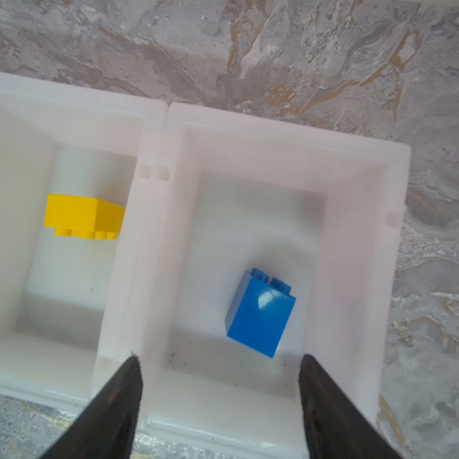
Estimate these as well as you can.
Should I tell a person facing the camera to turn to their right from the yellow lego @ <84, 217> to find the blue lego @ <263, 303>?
No
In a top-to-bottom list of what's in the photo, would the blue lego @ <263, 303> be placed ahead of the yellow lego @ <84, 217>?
No
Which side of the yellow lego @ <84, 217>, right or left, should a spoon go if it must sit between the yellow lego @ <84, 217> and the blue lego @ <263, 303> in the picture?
Right
